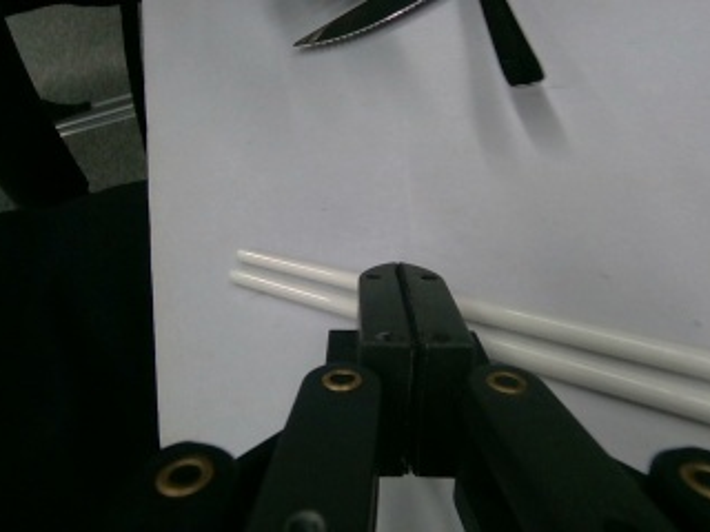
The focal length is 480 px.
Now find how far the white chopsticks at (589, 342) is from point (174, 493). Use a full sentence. The straight-line distance between point (174, 493) and the white chopsticks at (589, 342) is 3.9 inches.
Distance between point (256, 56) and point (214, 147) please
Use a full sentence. The direct distance between point (256, 56) and point (214, 147) works out to 1.7 inches.
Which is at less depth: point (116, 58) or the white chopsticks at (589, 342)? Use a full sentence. Depth-wise, of point (116, 58) and the white chopsticks at (589, 342), the nearer is the white chopsticks at (589, 342).
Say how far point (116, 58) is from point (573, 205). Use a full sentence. The direct distance between point (116, 58) and point (573, 205) works out to 55.1 inches.
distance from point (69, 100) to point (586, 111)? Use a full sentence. From point (69, 100) to point (586, 111) it is 53.2 inches.
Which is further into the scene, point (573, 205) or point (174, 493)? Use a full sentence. As for point (573, 205) and point (174, 493), the farther away is point (573, 205).
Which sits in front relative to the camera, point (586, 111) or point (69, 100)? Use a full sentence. Of point (586, 111) and point (69, 100), the shallower in depth is point (586, 111).
